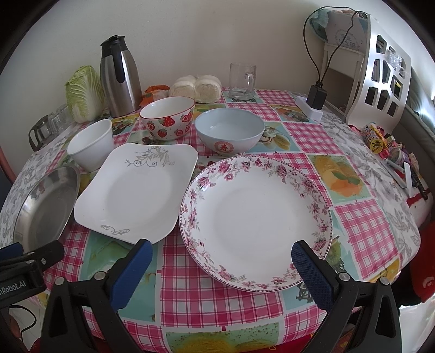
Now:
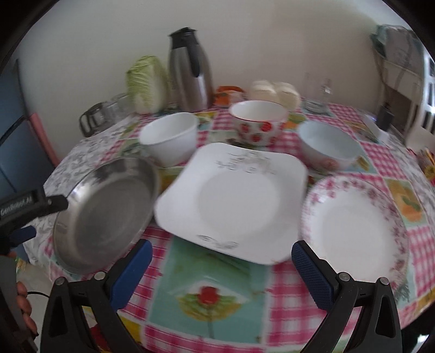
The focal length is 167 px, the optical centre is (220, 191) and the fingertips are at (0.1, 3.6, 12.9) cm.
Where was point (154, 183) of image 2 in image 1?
[76, 188]
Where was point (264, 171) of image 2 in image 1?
[164, 163]
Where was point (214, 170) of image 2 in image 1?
[123, 169]
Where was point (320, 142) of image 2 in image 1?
[219, 128]
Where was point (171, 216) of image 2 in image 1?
[85, 213]
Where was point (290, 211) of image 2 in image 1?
[177, 197]
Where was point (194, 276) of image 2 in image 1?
[103, 261]
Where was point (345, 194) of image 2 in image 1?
[246, 174]
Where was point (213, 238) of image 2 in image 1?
[112, 227]
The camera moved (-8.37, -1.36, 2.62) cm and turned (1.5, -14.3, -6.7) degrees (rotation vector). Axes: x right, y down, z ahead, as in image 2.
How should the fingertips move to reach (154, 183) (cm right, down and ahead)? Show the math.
Match in image 1: (76, 188)
Lens distortion: too large to triangulate
Depth by eye: about 22.4 cm
Right of the camera: about -9.3 cm
Down from the camera: about -1.1 cm
From the fingertips = (right, down, depth) - fingertips = (-9.3, -1.1, 22.4) - (0.1, 3.6, 12.9) = (-9.4, -4.7, 9.5) cm
If I closed now, would that point be between the fingertips? no
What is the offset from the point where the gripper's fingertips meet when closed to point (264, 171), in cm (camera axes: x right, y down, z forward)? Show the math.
Match in image 1: (164, 163)
Lens distortion: too large to triangulate
Depth by eye: about 24.0 cm
Right of the camera: about 6.6 cm
Down from the camera: about -2.9 cm
From the fingertips = (right, down, depth) - fingertips = (6.6, -2.9, 24.0) - (0.1, 3.6, 12.9) = (6.5, -6.5, 11.1) cm
If I closed now, would that point be between the fingertips? no
